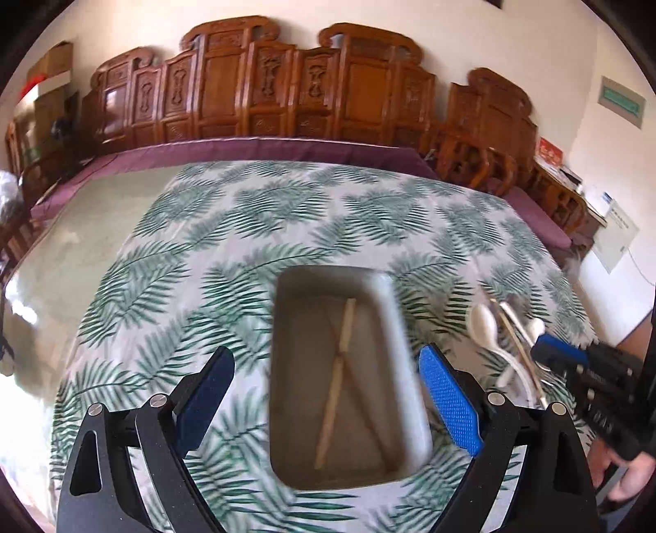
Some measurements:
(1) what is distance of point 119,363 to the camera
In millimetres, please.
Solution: 197 millimetres
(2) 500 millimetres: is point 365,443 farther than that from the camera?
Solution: No
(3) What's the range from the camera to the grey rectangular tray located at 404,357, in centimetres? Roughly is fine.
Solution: 21 centimetres
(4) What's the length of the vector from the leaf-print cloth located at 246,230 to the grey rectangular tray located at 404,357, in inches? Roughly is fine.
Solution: 11 inches
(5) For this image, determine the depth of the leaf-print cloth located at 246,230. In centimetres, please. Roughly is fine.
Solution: 37 centimetres
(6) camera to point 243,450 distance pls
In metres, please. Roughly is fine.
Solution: 0.17 metres
